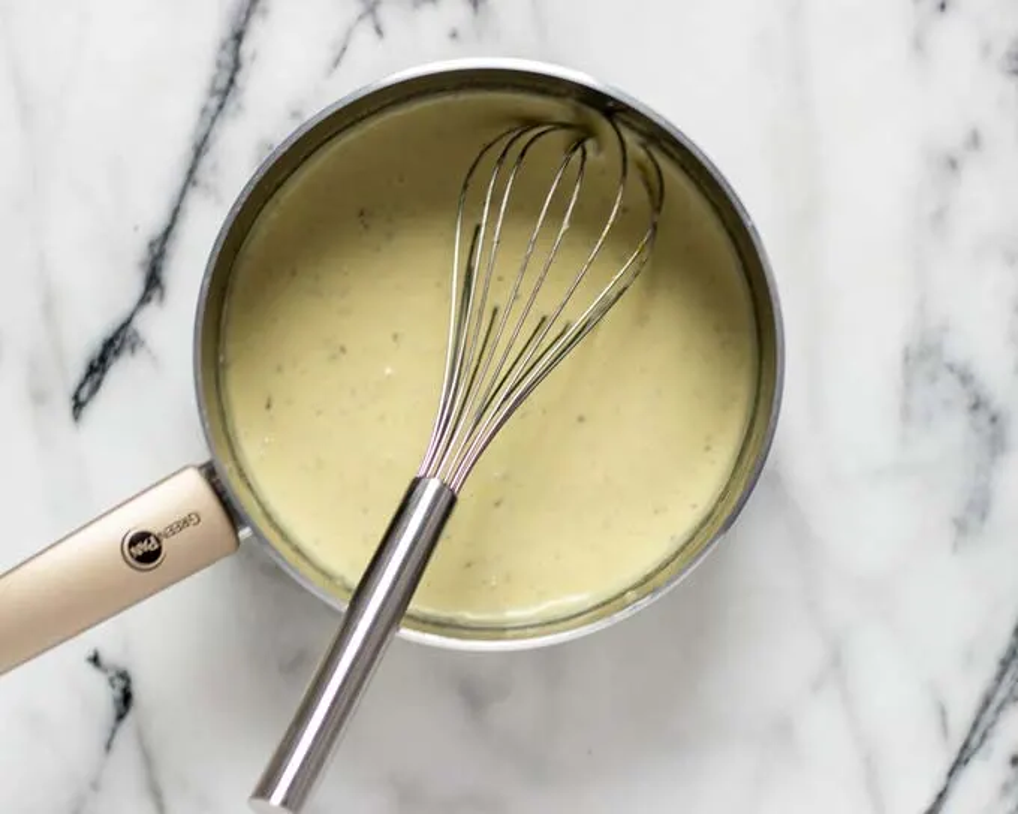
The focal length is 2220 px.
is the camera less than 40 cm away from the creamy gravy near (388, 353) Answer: no
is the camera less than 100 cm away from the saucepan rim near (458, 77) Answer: yes
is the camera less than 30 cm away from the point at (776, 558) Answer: no
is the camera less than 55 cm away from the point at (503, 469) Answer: no
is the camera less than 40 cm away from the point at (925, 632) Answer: no
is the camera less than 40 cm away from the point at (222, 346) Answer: no
